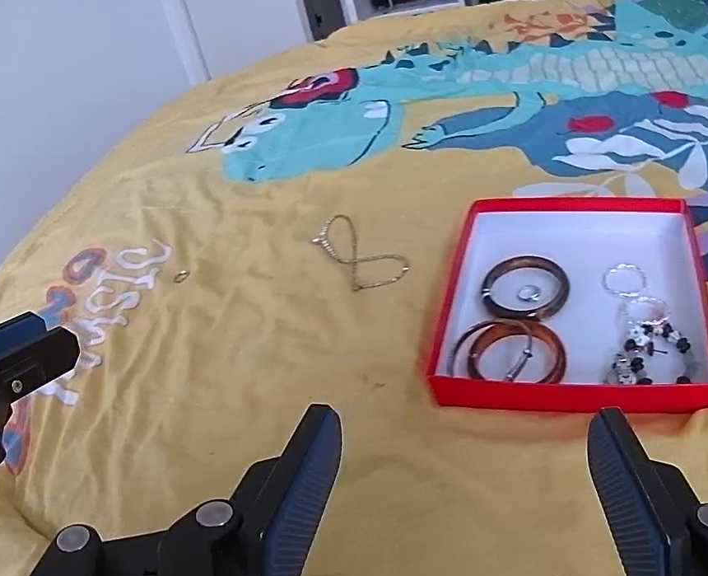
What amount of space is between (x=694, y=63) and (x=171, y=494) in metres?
0.932

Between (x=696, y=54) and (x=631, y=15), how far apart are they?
30.3cm

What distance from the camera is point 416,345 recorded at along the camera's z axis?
409 mm

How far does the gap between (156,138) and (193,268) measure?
2.174ft

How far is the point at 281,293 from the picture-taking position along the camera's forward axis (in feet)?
1.711

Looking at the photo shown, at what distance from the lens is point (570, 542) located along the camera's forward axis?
0.802 feet

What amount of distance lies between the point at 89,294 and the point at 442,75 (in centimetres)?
69.0

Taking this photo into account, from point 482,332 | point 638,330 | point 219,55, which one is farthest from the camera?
point 219,55

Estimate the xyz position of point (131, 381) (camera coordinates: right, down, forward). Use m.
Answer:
(-0.234, 0.093, 0.483)

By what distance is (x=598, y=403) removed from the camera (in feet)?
0.982

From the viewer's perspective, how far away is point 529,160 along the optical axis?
0.556 m

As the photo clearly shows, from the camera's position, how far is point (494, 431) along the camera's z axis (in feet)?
1.061

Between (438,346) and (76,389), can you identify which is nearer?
(438,346)

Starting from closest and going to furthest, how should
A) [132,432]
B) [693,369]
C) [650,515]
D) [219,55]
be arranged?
[650,515], [693,369], [132,432], [219,55]

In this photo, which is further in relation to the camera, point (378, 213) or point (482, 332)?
point (378, 213)

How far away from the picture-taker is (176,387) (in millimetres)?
457

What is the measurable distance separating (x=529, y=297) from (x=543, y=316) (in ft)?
0.087

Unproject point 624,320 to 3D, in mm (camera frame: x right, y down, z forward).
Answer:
(211, 26, 358)

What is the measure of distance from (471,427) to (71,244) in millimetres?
783

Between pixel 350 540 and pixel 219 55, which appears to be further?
pixel 219 55

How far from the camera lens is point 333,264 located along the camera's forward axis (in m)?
0.532

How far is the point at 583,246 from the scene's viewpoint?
43.0cm

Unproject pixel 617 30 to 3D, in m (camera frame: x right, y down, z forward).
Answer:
(0.520, -0.543, 0.851)
